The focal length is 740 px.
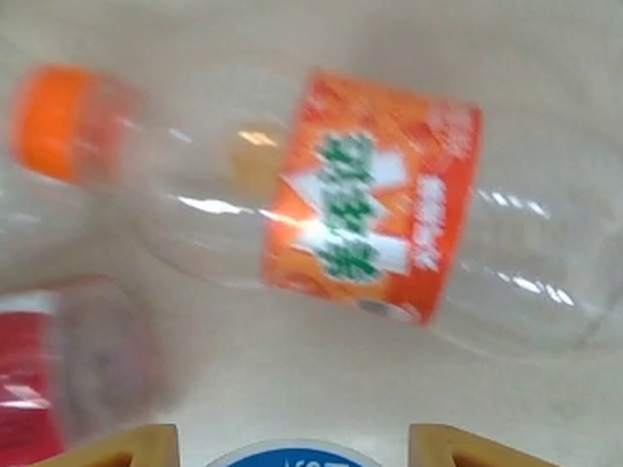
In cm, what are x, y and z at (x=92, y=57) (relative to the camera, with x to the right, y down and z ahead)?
(-6.8, -5.5, 22.4)

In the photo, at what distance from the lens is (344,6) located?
216 mm

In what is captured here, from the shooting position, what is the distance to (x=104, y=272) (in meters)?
0.232

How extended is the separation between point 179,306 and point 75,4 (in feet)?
0.324

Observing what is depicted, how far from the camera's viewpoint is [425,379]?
0.227m

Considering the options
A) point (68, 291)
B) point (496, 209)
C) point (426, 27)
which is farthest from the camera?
point (426, 27)

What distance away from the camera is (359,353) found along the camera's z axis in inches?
8.97

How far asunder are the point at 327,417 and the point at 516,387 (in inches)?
2.28

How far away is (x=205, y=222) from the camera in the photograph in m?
0.179

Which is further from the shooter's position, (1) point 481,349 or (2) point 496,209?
(1) point 481,349

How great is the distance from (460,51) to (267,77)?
0.059m

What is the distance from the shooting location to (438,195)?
16.1 centimetres

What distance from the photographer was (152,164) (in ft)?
0.619

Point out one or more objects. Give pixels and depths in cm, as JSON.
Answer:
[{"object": "orange-labelled bottle", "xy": [372, 218], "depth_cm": 16.3}]

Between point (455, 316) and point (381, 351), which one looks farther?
point (381, 351)

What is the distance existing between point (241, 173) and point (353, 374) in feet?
0.274

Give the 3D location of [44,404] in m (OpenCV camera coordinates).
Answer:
(-0.063, 0.040, 0.175)

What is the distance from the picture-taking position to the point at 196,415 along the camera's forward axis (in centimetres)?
23.5
